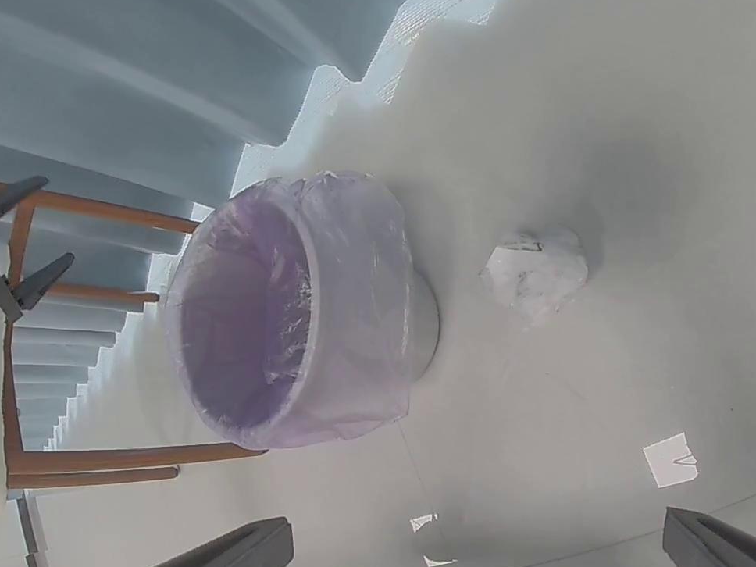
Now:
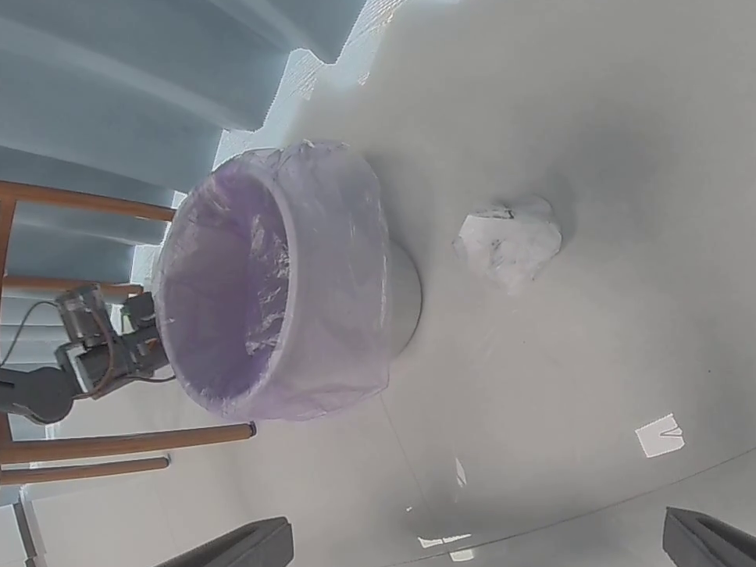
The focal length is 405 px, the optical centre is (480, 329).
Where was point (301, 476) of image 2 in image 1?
[313, 496]
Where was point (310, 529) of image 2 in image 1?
[319, 547]
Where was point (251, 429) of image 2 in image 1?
[265, 451]
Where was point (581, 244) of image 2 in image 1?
[607, 276]
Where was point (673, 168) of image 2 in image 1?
[700, 201]
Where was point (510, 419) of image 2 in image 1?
[529, 449]
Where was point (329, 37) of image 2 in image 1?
[355, 54]
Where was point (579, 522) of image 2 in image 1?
[594, 555]
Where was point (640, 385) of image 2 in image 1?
[662, 420]
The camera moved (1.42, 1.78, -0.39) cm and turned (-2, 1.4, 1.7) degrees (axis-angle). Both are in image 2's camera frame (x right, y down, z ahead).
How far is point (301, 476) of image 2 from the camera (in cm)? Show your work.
Same point in image 1: (313, 496)
Lens distortion: too large to triangulate
Depth ~ 59.1 cm
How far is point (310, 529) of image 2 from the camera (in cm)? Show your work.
Same point in image 1: (319, 547)
Lens distortion: too large to triangulate
Depth ~ 58.6 cm
